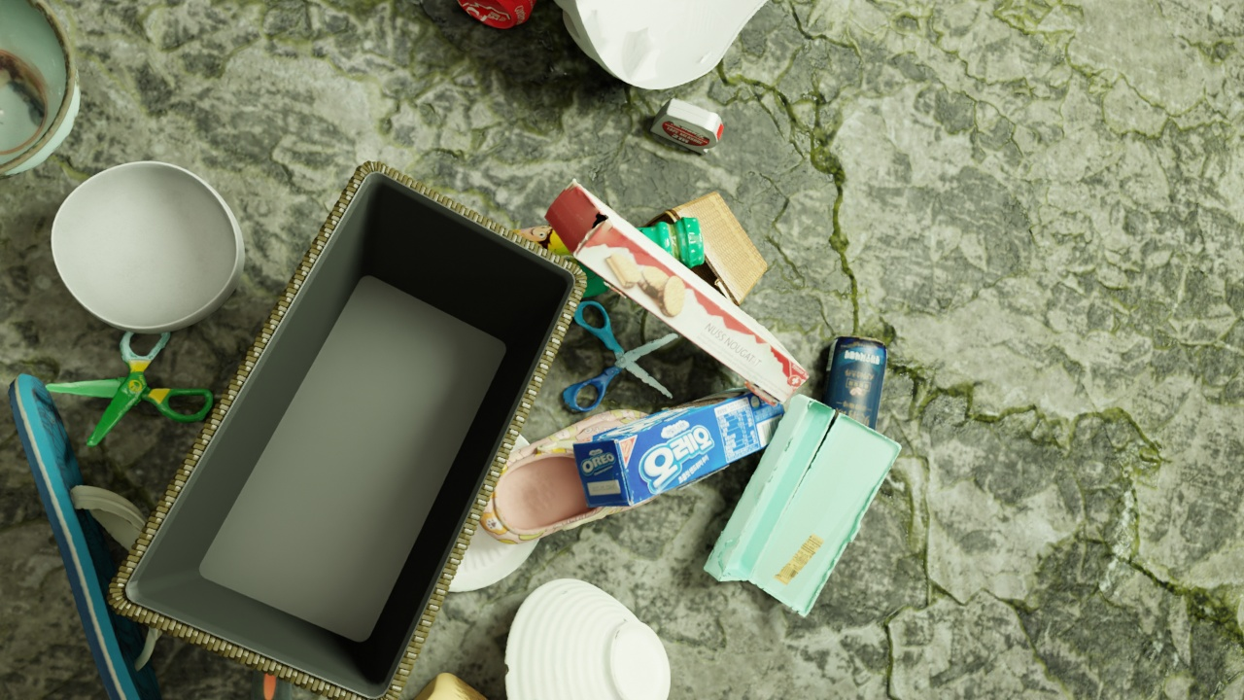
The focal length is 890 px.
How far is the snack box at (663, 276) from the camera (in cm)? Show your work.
Opposite edges: (553, 202), (796, 389)
True span across the view ≈ 25.4 cm
Apparent span = √((796 - 553)² + (389 - 202)²) = 307 px
Distance = focal length × true span / apparent span = 890 × 25.4 / 307 = 73.6 cm
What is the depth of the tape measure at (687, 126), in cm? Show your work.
Opposite edges: (658, 112), (721, 137)
True span across the view ≈ 6.4 cm
Apparent span = √((721 - 658)² + (137 - 112)²) = 68 px
Distance = focal length × true span / apparent span = 890 × 6.4 / 68 = 83.8 cm
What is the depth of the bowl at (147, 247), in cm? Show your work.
Opposite edges: (51, 247), (244, 247)
True span across the view ≈ 15.5 cm
Apparent span = 244 - 51 = 193 px
Distance = focal length × true span / apparent span = 890 × 15.5 / 193 = 71.5 cm
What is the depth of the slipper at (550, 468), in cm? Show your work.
Opposite edges: (483, 528), (646, 414)
True span across the view ≈ 17.5 cm
Apparent span = √((646 - 483)² + (528 - 414)²) = 199 px
Distance = focal length × true span / apparent span = 890 × 17.5 / 199 = 78.3 cm
